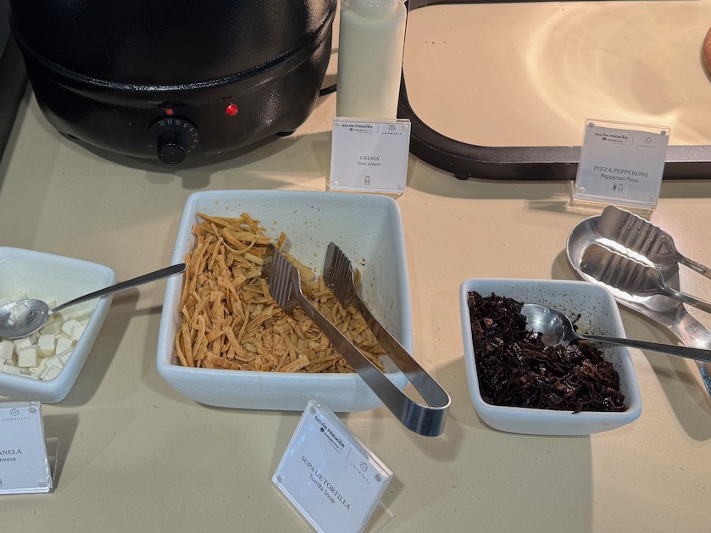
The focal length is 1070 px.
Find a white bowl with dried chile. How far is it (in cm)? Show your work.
Location: (541, 369)
Edge pixels: (461, 305), (637, 417)
Span in pixels = √((637 - 461)² + (417 - 305)²) = 209 px
Physical span ≈ 15.7 cm
Depth = focal length × physical span / span in pixels = 1070 × 15.7 / 209 = 80.4 cm
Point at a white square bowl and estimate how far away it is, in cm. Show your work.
Location: (308, 247)
Edge pixels: (197, 399), (387, 198)
Span in pixels = √((387 - 197)² + (399 - 198)²) = 277 px
Physical span ≈ 23.0 cm
Depth = focal length × physical span / span in pixels = 1070 × 23.0 / 277 = 88.8 cm
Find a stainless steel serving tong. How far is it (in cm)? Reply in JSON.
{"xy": [664, 256], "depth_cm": 91.3}
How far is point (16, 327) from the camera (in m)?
0.850
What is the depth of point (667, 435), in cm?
81.1
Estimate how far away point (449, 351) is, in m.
0.866
